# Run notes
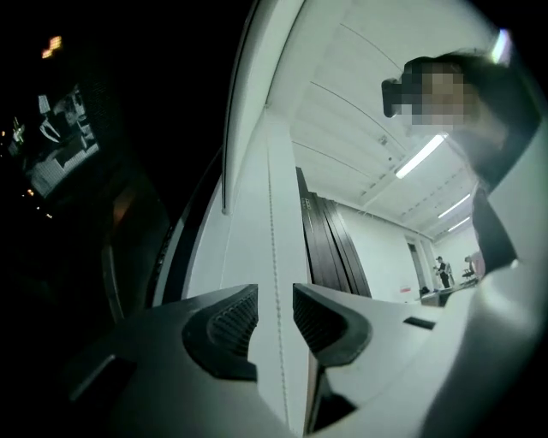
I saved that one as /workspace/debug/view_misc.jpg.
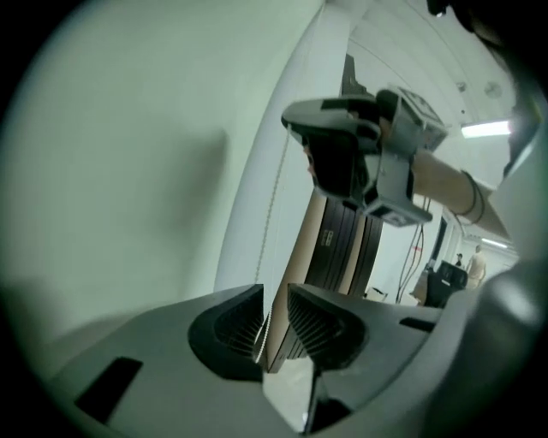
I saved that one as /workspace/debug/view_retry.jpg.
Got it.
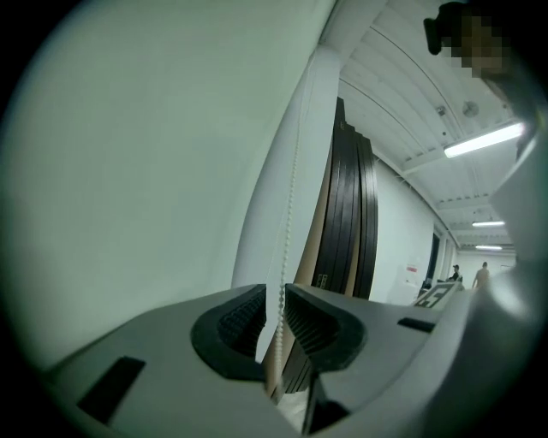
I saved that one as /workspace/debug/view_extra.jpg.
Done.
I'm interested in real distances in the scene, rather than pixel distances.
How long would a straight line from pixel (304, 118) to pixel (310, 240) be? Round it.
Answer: Estimated: 44 centimeters.
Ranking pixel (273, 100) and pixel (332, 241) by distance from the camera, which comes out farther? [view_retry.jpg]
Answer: Pixel (332, 241) is further away.
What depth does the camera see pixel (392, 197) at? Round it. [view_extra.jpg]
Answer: Pixel (392, 197) sits about 183 centimeters away.
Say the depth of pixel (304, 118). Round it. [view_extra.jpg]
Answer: Looks like 39 centimeters.
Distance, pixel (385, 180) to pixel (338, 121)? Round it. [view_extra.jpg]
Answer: Around 216 centimeters.
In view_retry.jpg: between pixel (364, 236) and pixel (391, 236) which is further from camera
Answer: Pixel (391, 236) sits farther back.
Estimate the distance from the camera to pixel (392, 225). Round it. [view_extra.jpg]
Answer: Around 178 centimeters.
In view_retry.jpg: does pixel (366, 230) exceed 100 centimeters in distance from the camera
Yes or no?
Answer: No
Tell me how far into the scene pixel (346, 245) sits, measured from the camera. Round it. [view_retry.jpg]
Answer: It's about 56 centimeters away.
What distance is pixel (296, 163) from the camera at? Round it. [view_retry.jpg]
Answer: Around 32 centimeters.
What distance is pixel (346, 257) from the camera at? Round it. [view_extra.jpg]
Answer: Pixel (346, 257) sits about 56 centimeters away.
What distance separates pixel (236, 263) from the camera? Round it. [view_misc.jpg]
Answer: Around 25 centimeters.
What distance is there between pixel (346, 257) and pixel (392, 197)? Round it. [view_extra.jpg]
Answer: Just about 226 centimeters.
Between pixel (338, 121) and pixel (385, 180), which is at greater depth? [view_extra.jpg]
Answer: The farther one is pixel (385, 180).
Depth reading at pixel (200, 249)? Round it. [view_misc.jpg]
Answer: Depth: 24 centimeters.
